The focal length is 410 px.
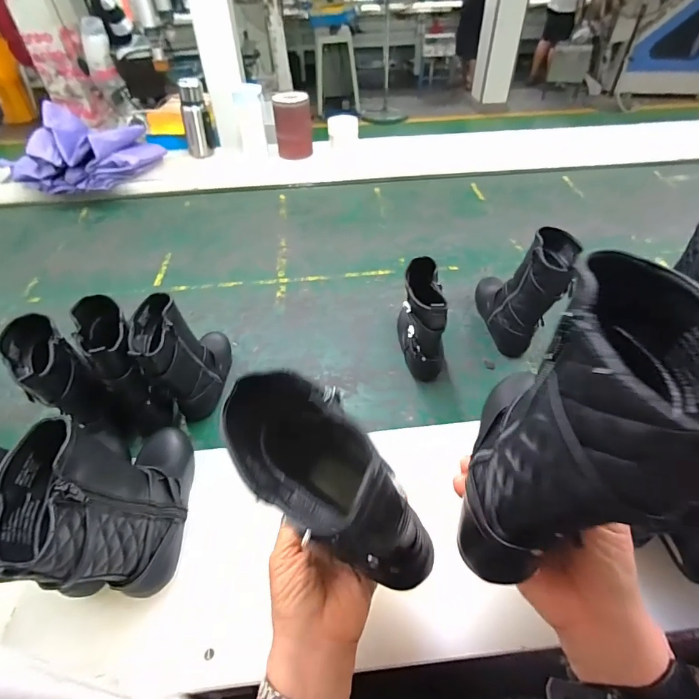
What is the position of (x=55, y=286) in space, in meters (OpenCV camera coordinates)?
(-0.614, -0.131, 0.847)

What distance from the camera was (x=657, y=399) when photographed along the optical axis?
5.07 inches

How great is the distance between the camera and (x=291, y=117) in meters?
1.154

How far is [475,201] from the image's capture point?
1.096 m

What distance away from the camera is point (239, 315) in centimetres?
77.3

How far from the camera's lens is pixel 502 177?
3.868 feet

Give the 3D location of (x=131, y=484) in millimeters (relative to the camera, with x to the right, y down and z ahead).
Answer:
(-196, 122, 365)

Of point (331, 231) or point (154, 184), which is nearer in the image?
point (331, 231)

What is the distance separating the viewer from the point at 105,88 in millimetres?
1323

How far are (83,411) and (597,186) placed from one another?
1.312m

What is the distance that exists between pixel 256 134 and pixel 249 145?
3.8cm

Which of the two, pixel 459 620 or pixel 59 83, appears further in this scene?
pixel 59 83

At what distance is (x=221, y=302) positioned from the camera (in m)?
0.815

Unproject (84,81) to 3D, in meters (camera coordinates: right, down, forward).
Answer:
(-0.807, -0.816, 1.236)

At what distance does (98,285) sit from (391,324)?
63.2cm

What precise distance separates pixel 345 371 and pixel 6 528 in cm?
46.0

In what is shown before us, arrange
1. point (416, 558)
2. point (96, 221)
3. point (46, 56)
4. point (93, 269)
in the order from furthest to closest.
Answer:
point (46, 56) > point (96, 221) > point (93, 269) > point (416, 558)

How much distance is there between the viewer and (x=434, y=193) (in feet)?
3.619

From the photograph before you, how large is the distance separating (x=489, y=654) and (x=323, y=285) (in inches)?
25.43

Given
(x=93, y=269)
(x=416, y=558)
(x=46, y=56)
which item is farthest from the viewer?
(x=46, y=56)

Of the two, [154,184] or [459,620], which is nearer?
[459,620]

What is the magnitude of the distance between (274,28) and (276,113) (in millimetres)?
1014

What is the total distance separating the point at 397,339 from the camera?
2.286ft
